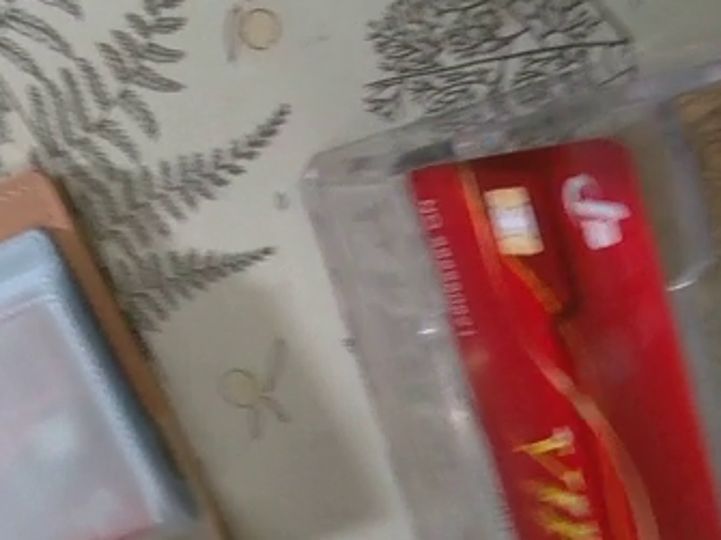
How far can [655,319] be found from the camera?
119 millimetres

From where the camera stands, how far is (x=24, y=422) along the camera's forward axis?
165 mm

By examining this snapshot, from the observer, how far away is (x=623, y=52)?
16.2 cm

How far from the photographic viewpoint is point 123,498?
167mm

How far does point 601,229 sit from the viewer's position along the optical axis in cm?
12.1

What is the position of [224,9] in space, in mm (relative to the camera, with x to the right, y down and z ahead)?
(-26, -50, 161)

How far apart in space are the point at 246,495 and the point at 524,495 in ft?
0.19

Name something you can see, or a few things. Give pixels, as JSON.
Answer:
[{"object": "clear box", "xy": [356, 306]}]

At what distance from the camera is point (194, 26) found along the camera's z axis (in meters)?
0.16

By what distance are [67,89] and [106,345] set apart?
5.3 cm

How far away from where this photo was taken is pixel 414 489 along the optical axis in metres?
0.18

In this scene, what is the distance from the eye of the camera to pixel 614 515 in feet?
0.47

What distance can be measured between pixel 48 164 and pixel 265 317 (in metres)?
0.06

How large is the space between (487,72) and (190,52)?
0.06 meters

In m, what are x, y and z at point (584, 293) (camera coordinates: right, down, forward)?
(0.032, 0.004, 0.129)
